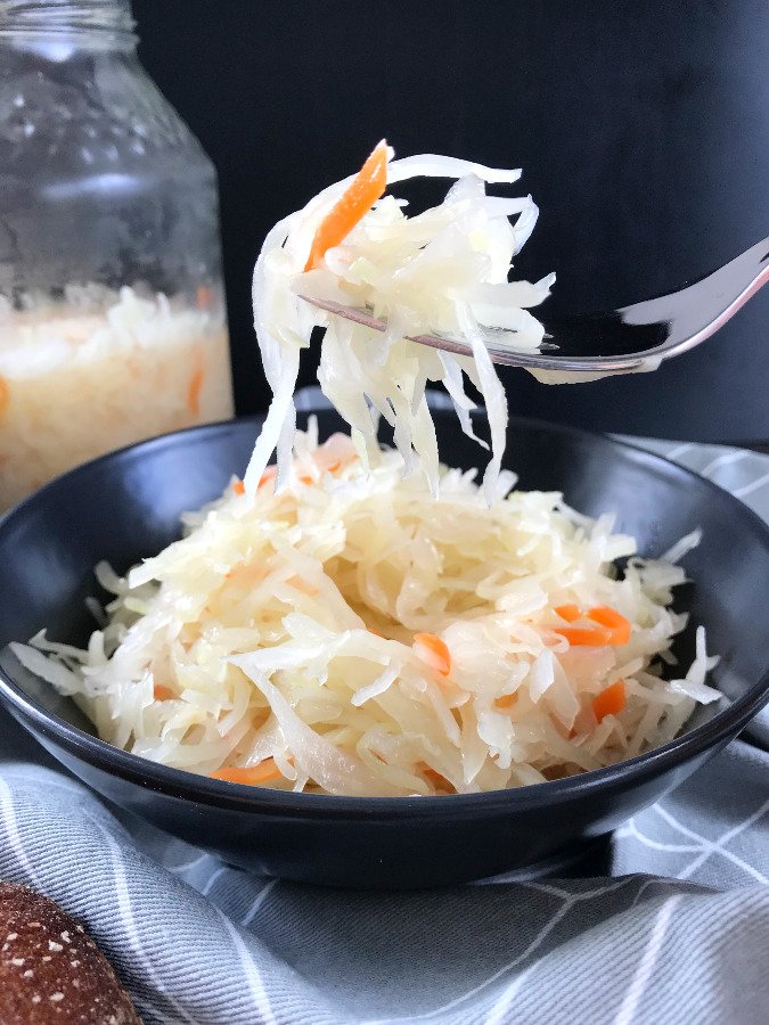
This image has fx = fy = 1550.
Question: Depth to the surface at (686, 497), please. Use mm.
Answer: 366

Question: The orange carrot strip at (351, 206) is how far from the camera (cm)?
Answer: 30

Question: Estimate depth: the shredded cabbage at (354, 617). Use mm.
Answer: 327

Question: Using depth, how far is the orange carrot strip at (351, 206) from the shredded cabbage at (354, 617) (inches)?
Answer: 3

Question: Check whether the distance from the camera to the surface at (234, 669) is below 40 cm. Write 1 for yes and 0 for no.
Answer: 1

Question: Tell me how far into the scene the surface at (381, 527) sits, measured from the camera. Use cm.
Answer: 35

